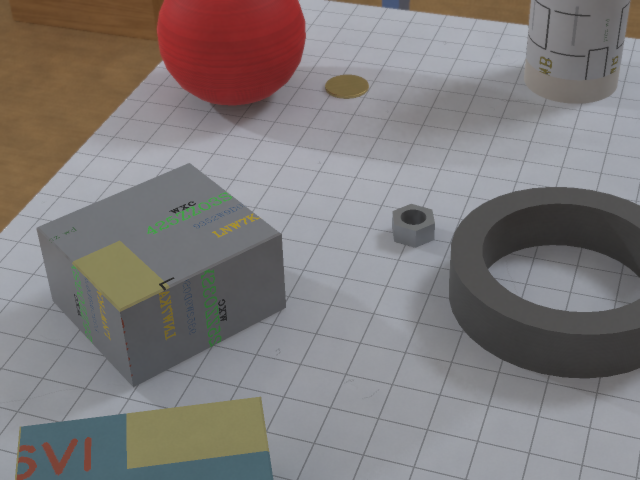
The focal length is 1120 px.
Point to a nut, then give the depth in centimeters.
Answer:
(413, 225), 52.7 centimeters

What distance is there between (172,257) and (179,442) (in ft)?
0.326

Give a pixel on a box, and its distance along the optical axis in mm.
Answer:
(163, 271), 452 mm

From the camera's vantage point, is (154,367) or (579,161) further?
(579,161)

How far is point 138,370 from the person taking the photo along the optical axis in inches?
17.96

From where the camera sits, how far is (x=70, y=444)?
0.384 metres

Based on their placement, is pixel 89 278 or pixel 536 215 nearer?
pixel 89 278

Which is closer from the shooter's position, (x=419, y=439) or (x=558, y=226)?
(x=419, y=439)

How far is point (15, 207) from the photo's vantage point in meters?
2.163

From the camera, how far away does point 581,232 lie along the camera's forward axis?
0.521 meters

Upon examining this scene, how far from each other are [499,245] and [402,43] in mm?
221

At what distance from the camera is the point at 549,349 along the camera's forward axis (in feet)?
1.480

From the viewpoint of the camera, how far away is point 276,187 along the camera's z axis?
0.573 meters

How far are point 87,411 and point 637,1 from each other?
102.53 inches

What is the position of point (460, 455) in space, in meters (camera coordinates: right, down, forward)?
(0.053, 0.082, 0.426)

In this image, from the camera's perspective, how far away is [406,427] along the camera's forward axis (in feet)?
1.438

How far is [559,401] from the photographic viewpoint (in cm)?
44.7

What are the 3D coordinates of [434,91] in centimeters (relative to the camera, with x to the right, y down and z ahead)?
(6.6, -8.6, 64.7)

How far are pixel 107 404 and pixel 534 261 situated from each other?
205mm
